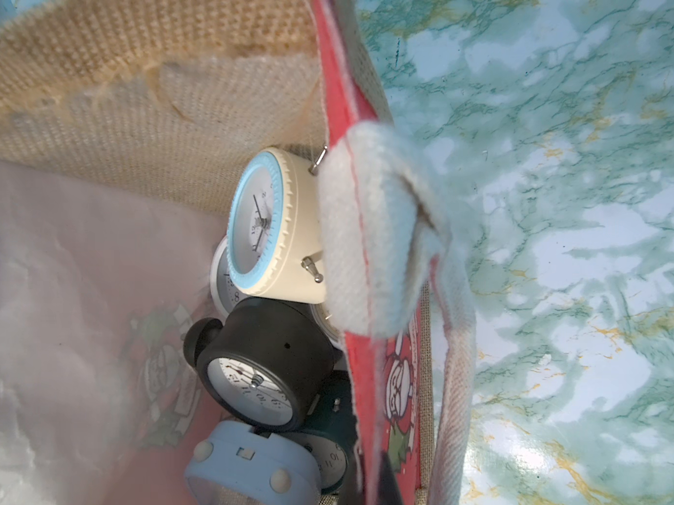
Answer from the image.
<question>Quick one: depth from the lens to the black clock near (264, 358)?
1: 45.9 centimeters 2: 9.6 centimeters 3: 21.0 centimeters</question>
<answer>3</answer>
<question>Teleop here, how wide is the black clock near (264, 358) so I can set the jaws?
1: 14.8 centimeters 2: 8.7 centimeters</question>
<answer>2</answer>
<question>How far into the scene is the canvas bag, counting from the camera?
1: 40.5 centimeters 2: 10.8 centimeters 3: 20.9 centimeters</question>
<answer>2</answer>
